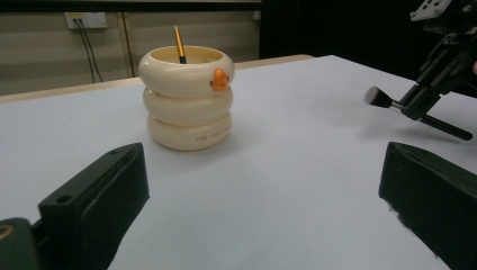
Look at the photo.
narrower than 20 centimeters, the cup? yep
